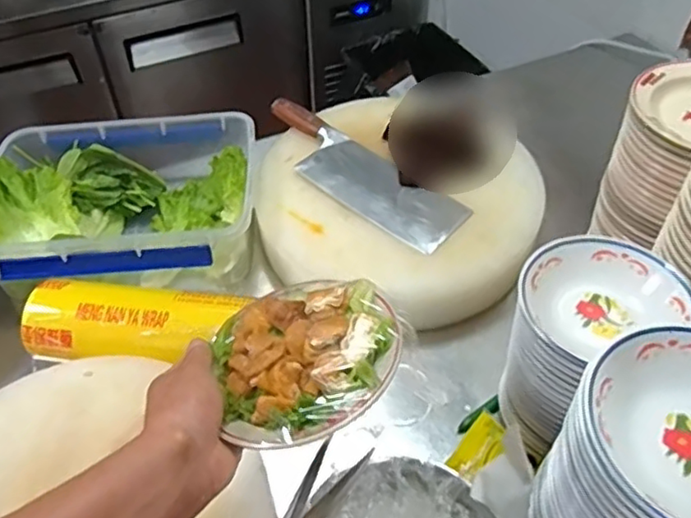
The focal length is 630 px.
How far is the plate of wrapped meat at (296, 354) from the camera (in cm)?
43.4
